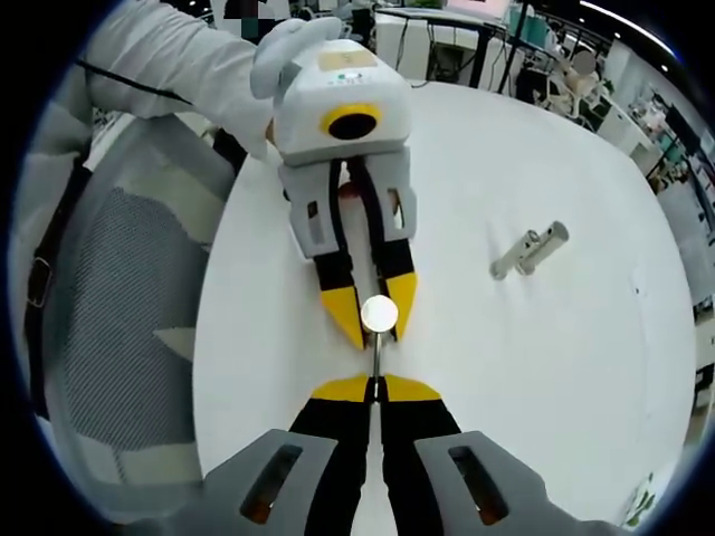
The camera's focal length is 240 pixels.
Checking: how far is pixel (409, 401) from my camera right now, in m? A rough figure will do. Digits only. 0.08
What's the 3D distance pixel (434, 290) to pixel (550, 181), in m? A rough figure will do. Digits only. 0.26
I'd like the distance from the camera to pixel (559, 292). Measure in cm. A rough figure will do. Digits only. 19
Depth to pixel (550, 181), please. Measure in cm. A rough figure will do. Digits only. 25
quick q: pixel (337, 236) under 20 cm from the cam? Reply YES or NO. YES
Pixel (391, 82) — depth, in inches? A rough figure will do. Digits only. 3
